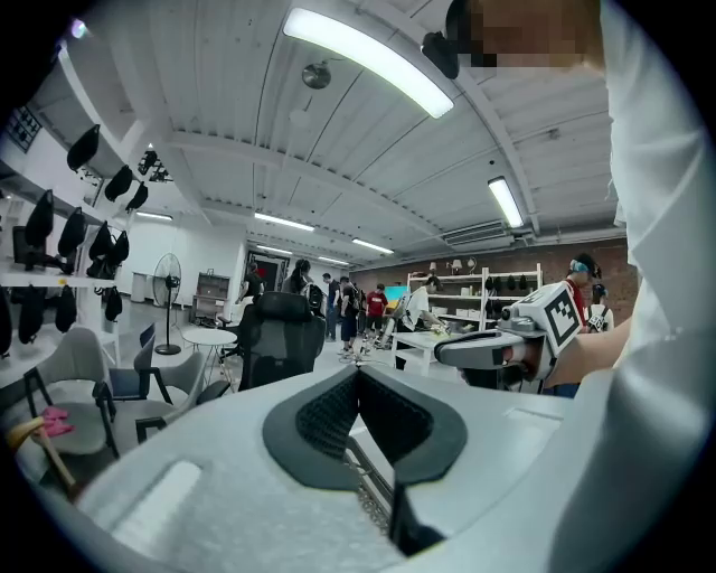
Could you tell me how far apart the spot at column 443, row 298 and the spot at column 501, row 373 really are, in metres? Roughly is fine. 4.09 metres
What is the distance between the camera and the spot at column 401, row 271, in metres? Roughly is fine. 4.84 metres
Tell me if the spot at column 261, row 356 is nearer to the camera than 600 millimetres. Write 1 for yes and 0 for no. 0
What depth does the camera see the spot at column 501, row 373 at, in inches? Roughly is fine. 7 inches
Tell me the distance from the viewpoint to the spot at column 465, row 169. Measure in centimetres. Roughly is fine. 170 centimetres
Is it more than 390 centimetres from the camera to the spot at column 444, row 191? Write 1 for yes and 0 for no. 0
